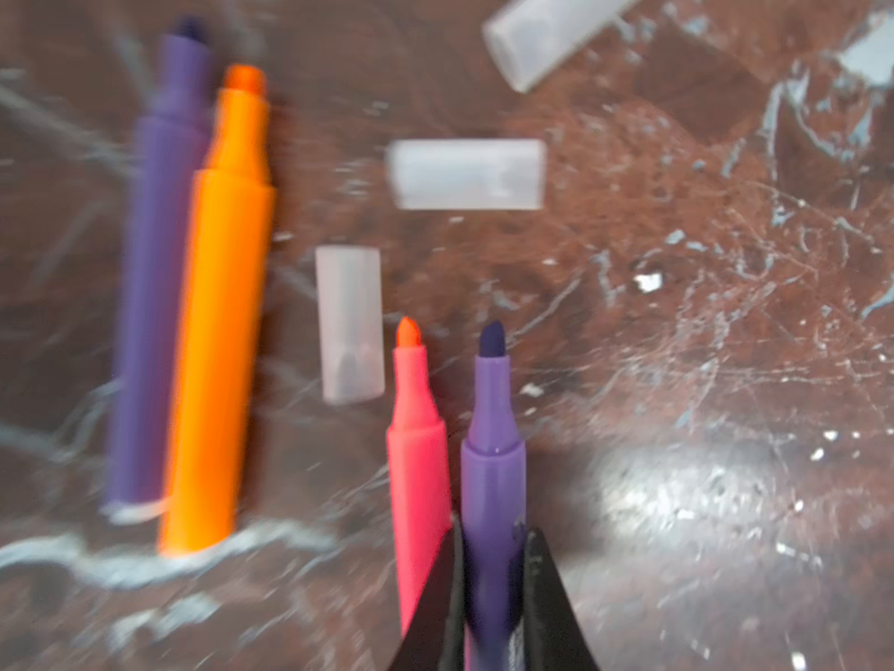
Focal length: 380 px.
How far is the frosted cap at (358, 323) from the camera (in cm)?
11.0
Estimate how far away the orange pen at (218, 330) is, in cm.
9.5
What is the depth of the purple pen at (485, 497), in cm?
8.4
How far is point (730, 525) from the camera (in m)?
0.11
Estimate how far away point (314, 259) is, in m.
0.11
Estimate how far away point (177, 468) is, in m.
0.10
